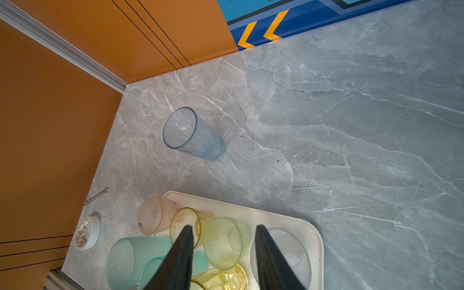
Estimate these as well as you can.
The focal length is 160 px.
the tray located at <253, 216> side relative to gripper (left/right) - Right
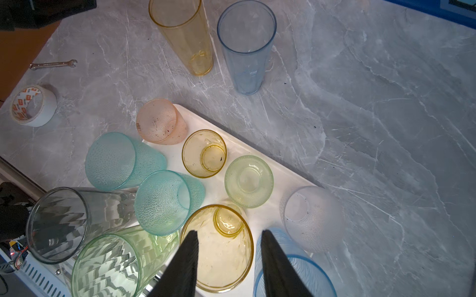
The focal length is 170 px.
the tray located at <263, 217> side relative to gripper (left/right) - Right
